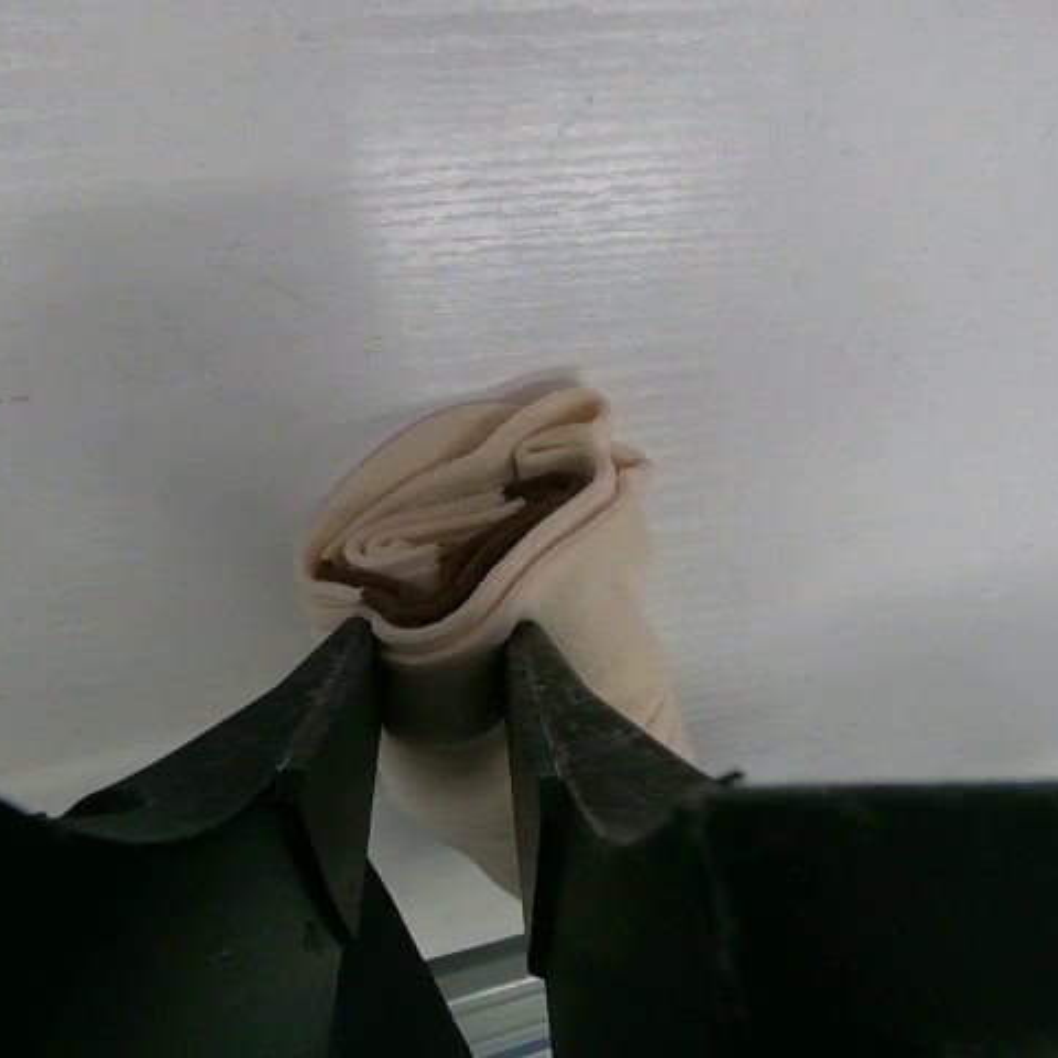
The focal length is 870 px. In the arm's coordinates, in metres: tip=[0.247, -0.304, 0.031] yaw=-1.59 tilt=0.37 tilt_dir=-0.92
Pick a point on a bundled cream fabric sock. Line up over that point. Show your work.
Bundled cream fabric sock: at (492, 519)
Going straight down, the gripper lands at: (441, 635)
Gap right in the image ≈ 0.014 m
Gap up in the image ≈ 0.012 m
Image right, in the arm's axes = (cos(yaw), sin(yaw)) = (cos(-1.59), sin(-1.59)) = (-0.019, -1.000)
Image up, in the arm's axes = (-sin(yaw), cos(yaw)) = (1.000, -0.019)
Move = gap right * image right + gap up * image up = 0.014 * (-0.019, -1.000) + 0.012 * (1.000, -0.019) = (0.012, -0.014) m
Goal = tip + move = (0.247, -0.304) + (0.012, -0.014) = (0.259, -0.318) m
Length of the move = sqrt(0.012^2 + (-0.014)^2) = 0.018 m
Lined up before moving (within 0.02 m)? 0.018 < 0.02, so yes
